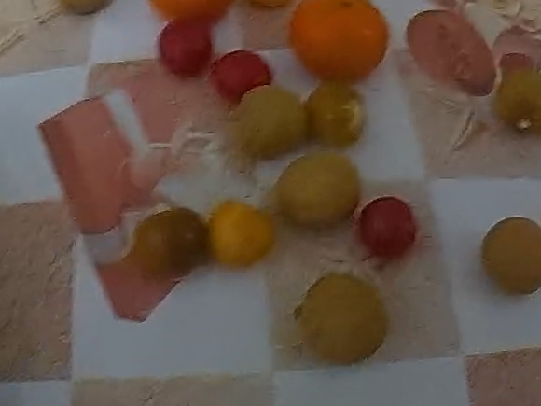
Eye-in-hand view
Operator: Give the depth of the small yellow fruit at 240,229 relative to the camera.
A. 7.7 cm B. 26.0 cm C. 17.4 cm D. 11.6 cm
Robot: C
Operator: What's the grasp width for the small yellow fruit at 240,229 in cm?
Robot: 2.0 cm
